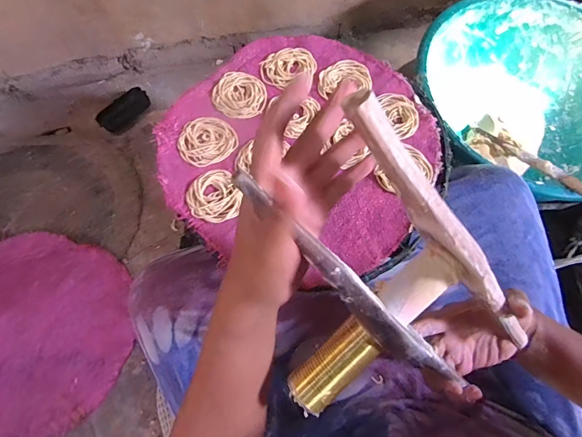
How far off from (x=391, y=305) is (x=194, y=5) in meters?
0.691

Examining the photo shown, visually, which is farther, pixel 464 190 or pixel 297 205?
pixel 464 190

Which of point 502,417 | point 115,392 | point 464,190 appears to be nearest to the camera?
point 502,417

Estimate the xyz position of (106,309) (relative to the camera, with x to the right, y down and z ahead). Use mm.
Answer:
(-321, 157, 661)

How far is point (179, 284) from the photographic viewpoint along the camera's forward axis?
45.5 cm

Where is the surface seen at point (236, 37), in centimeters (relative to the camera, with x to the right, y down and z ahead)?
(-11.8, -39.3, 77.3)

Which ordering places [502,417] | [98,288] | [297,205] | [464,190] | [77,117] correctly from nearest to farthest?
[297,205] → [502,417] → [464,190] → [98,288] → [77,117]

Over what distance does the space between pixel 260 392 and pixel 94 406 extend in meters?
0.445

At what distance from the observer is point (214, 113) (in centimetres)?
48.5

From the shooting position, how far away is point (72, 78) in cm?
78.2

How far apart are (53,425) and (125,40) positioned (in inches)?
27.08

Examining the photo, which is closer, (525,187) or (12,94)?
(525,187)

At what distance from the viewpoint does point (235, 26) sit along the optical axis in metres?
0.753

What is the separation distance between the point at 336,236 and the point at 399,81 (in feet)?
0.810

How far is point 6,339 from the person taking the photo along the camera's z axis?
629mm

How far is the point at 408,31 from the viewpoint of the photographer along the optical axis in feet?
2.830

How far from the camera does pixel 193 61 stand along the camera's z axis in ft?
2.634

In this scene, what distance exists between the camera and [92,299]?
66.4 centimetres

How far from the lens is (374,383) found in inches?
17.68

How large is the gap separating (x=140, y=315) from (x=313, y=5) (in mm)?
672

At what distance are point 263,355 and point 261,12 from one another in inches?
27.35

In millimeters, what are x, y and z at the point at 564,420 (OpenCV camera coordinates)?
(307, 224, 416)

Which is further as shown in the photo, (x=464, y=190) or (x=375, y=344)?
(x=464, y=190)
